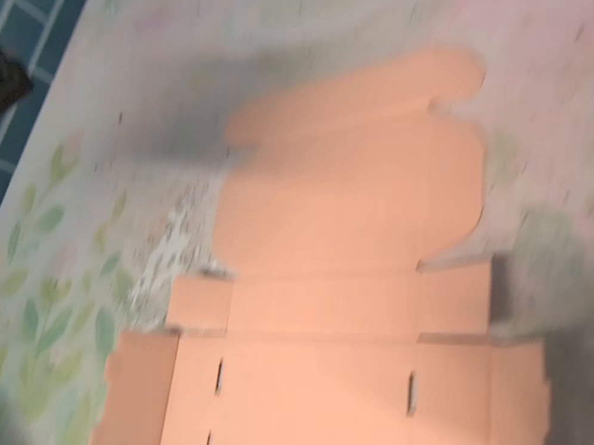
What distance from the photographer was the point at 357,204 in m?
0.273

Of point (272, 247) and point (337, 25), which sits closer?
point (272, 247)

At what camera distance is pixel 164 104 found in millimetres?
459

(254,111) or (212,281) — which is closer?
(212,281)

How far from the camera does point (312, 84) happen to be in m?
0.340

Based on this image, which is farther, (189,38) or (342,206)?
(189,38)

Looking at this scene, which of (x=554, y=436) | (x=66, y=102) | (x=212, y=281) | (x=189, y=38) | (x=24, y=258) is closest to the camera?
(x=554, y=436)

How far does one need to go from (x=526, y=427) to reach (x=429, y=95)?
201 mm

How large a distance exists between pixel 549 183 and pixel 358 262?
120mm

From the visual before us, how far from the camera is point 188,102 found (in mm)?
435

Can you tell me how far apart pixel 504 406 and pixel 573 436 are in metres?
0.033

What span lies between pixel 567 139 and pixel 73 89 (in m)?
0.560

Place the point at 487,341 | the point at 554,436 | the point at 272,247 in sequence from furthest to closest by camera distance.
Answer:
1. the point at 272,247
2. the point at 487,341
3. the point at 554,436

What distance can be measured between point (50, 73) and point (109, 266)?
38.4 cm

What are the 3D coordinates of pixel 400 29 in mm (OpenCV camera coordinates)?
(77, -128, 304)

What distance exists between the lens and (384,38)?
311mm

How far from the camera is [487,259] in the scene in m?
0.204

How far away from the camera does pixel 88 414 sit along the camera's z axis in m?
0.370

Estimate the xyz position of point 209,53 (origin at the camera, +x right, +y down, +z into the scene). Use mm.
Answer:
(-73, -143, 442)

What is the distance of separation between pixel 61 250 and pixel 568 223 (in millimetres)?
473

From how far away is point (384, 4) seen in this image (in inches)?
12.70

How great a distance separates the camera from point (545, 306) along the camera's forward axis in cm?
17.7

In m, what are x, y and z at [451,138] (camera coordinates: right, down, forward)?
(0.096, -0.048, 0.245)
